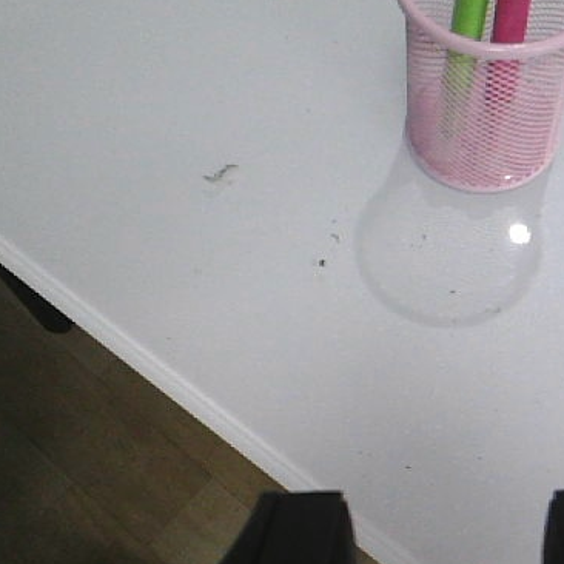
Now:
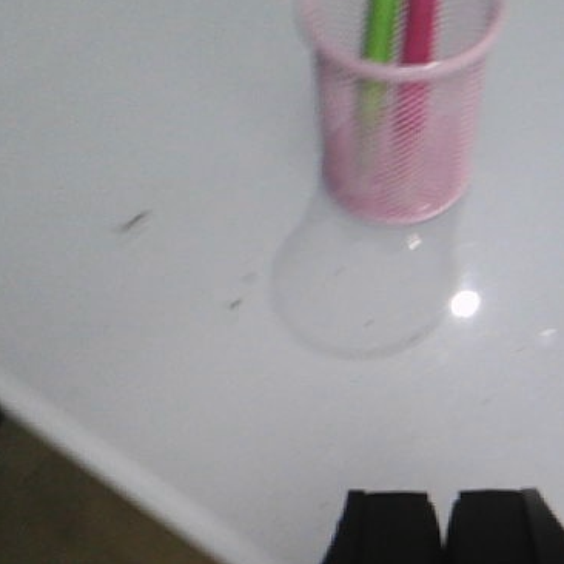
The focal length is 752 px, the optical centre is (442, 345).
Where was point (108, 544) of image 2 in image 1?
[176, 439]
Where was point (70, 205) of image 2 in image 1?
[163, 153]
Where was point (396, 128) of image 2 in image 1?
[494, 102]
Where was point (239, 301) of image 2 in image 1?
[326, 263]
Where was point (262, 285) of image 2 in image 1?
[348, 248]
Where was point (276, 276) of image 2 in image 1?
[362, 239]
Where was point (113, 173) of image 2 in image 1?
[204, 120]
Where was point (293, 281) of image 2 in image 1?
[378, 245]
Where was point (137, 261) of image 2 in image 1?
[229, 215]
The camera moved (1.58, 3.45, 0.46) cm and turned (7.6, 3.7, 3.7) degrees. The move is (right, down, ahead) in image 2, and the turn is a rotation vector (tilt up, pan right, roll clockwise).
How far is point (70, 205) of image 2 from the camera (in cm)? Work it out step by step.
Same point in image 1: (163, 153)
Lens distortion: small
With the camera's turn undone = (163, 153) rotated by (-7.6, -3.7, -3.7) degrees = (105, 272)
Parallax in y = 272 - 205 = 67 px
Pixels from centre = 272 - 345 = -73 px
Depth = (focal length · move down - pixels from centre · move ahead) / parallax = (752 · 3.45 - (-73) · 0.46) / 67 = (2594.4 - (-33.58)) / 67 = 2627.98 / 67 = 39.2 cm
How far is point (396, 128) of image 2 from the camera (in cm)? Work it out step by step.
Same point in image 1: (494, 102)
Lens distortion: small
With the camera's turn undone = (494, 102) rotated by (-7.6, -3.7, -3.7) degrees = (432, 207)
Parallax in y = 207 - 128 = 79 px
Pixels from centre = 207 - 345 = -138 px
Depth = (focal length · move down - pixels from centre · move ahead) / parallax = (752 · 3.45 - (-138) · 0.46) / 79 = (2594.4 - (-63.48)) / 79 = 2657.88 / 79 = 33.6 cm
